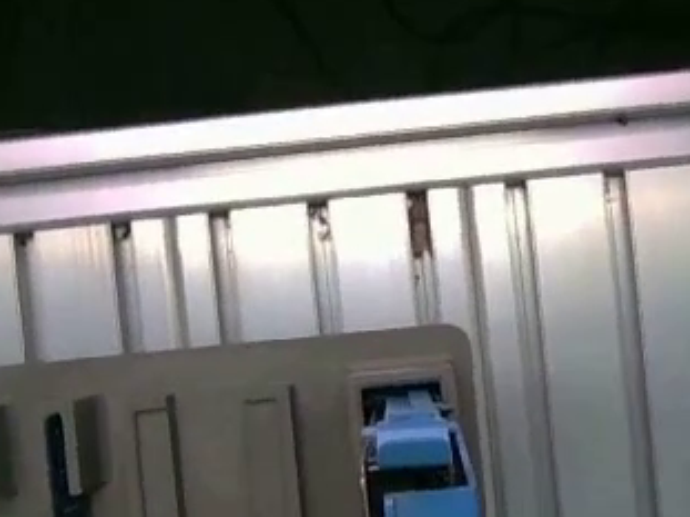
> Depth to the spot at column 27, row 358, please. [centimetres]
36.4
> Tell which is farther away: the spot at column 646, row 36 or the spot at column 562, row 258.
spot at column 646, row 36
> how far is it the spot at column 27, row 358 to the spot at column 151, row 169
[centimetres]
9.2
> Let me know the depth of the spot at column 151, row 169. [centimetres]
36.6
